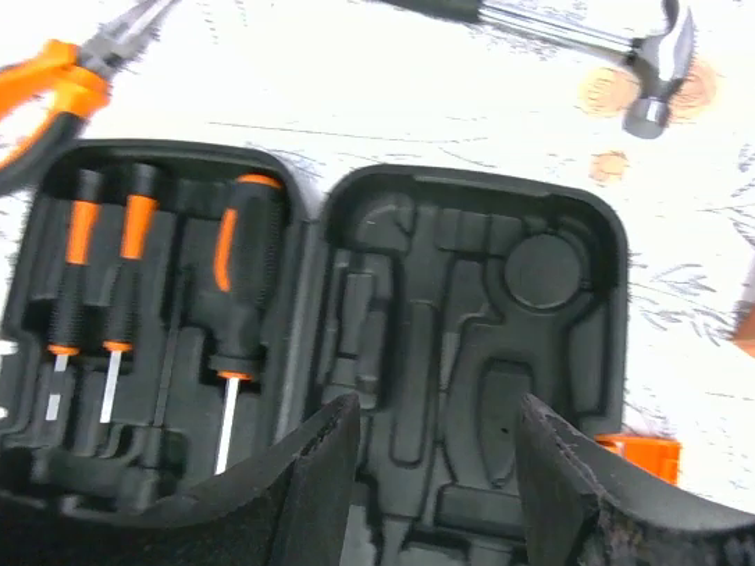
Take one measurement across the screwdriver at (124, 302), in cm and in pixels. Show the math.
Physical span ≈ 13.1 cm
Edges: (104, 423), (148, 164)
Apparent span = √((148 − 104)² + (423 − 164)²) = 263 px
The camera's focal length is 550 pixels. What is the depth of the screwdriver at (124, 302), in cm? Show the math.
Depth = focal length × physical span / apparent span = 550 × 13.1 / 263 = 27.4 cm
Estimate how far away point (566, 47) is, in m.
0.278
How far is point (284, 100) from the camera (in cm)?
29.3
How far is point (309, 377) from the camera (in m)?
0.252
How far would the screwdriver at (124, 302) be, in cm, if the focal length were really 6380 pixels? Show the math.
Depth = focal length × physical span / apparent span = 6380 × 13.1 / 263 = 317.8 cm
